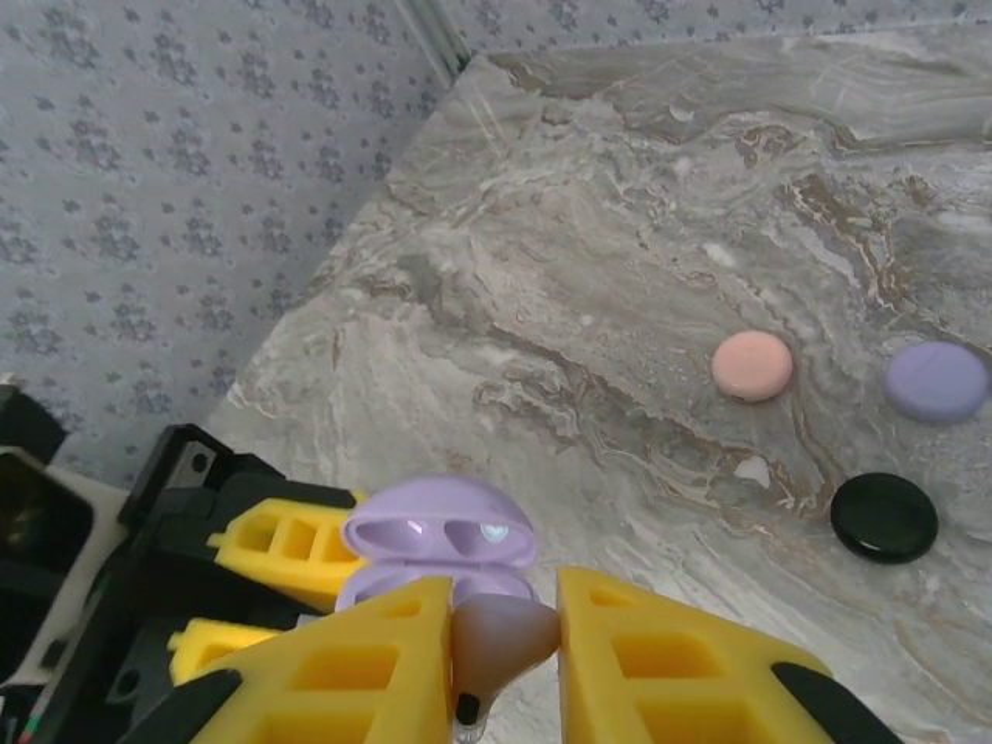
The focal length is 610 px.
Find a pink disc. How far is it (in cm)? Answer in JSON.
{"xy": [752, 366], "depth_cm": 39.2}
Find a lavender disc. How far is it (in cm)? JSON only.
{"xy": [933, 380], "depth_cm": 34.0}
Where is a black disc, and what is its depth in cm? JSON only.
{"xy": [884, 516], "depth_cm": 31.7}
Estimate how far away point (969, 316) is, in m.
0.367
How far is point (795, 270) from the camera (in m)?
0.434
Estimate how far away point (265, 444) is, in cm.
58.9
